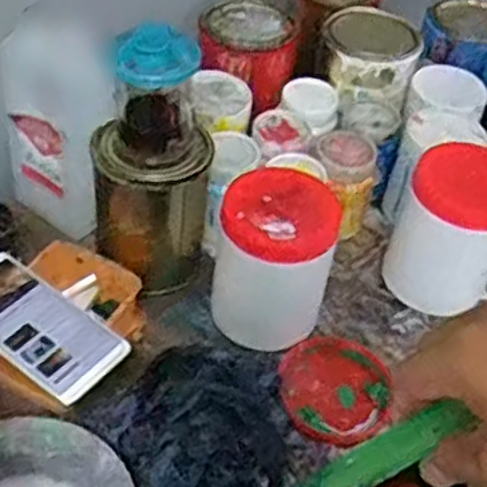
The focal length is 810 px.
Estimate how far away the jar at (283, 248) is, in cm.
72.8
